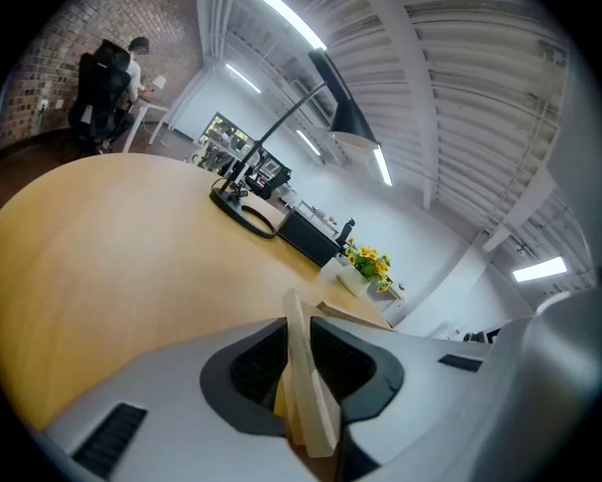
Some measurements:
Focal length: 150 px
**Judging from the image, how far is the spot at column 439, row 177 from the spot at column 406, row 169 (metres)?**
Roughly 0.87 meters in a straight line.

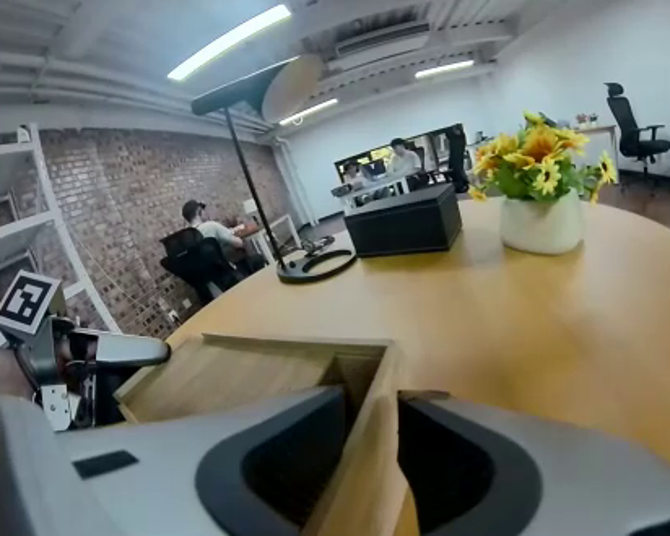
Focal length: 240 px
**Judging from the image, how far is the spot at column 186, row 237 from the spot at column 254, row 242 (metres)?**
Roughly 1.24 meters in a straight line.

